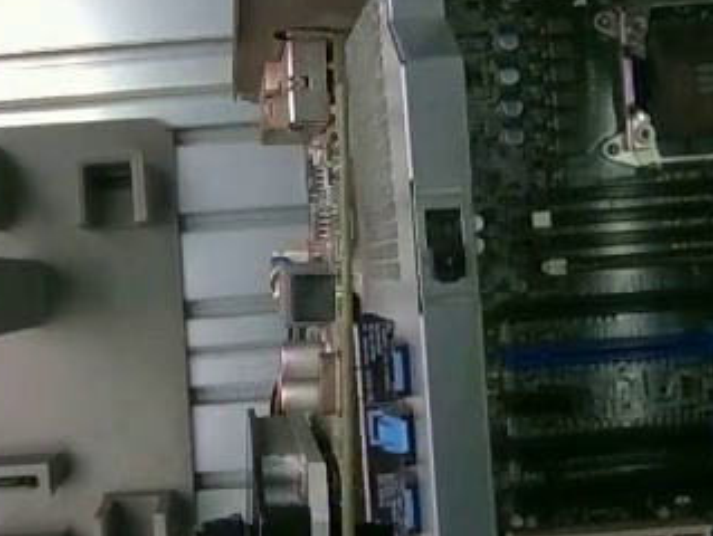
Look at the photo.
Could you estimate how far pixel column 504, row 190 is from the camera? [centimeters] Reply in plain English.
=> It's about 39.5 cm away.
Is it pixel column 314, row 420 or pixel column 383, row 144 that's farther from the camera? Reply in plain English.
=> Pixel column 383, row 144, I'd say.
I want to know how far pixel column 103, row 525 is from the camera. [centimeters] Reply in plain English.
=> Close to 35.3 cm.
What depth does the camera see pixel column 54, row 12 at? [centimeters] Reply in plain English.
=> Estimated at 39.1 cm.
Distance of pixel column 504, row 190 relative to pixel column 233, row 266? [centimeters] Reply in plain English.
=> My estimate is 12.4 cm.
